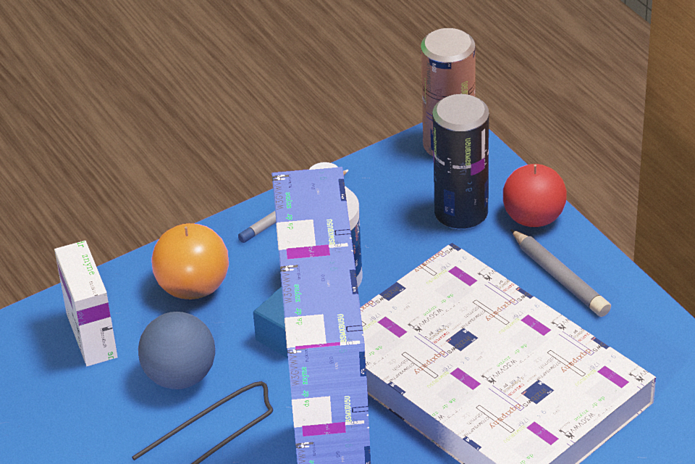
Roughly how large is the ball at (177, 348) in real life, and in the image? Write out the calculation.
Real span ≈ 6.9 cm
Edge pixels: (177, 312), (177, 388)
Apparent span = 388 - 312 = 76 px
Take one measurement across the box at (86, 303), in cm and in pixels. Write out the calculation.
Real span ≈ 11.2 cm
Edge pixels: (75, 244), (97, 363)
Apparent span = √((97 - 75)² + (363 - 244)²) = 121 px
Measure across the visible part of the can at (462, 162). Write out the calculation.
Real span ≈ 5.2 cm
Edge pixels: (434, 162), (488, 162)
Apparent span = 488 - 434 = 54 px
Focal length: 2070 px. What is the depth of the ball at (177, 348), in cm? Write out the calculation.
Distance from the camera = focal length · real span / apparent span = 2070 · 6.9 / 76 = 187.9 cm
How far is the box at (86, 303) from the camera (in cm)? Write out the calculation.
Distance from the camera = focal length · real span / apparent span = 2070 · 11.2 / 121 = 191.6 cm
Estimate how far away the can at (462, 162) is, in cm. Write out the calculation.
Distance from the camera = focal length · real span / apparent span = 2070 · 5.2 / 54 = 199.3 cm
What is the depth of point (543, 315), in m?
1.890
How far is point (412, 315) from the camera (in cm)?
189.7
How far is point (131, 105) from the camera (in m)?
3.379
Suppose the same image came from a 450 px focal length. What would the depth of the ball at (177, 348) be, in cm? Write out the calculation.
Distance from the camera = focal length · real span / apparent span = 450 · 6.9 / 76 = 40.9 cm
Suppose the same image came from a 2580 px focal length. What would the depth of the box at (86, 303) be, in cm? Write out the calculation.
Distance from the camera = focal length · real span / apparent span = 2580 · 11.2 / 121 = 238.8 cm
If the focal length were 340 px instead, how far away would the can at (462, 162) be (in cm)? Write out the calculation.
Distance from the camera = focal length · real span / apparent span = 340 · 5.2 / 54 = 32.7 cm
